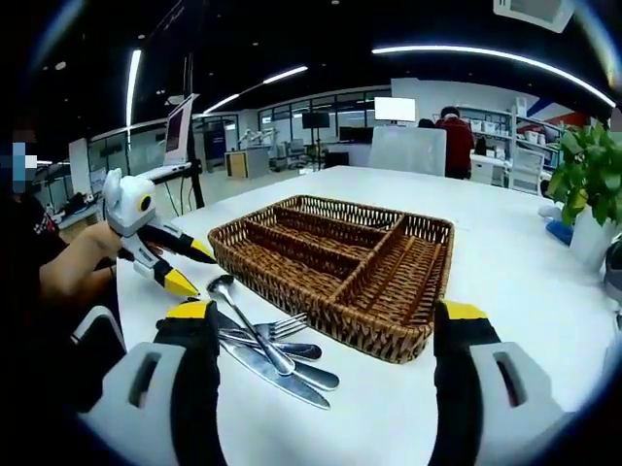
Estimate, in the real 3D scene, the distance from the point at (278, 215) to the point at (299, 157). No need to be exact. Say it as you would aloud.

Four hundred ninety-one centimetres.

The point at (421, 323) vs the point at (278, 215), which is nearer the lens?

The point at (421, 323).

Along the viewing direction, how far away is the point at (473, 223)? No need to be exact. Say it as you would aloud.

Forty-three centimetres.

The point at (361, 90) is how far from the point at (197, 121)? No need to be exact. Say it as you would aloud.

Four hundred seventy-six centimetres.

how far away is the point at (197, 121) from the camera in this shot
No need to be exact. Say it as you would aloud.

Four hundred eighty-three centimetres.

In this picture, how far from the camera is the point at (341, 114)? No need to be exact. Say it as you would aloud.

Five hundred eleven centimetres.

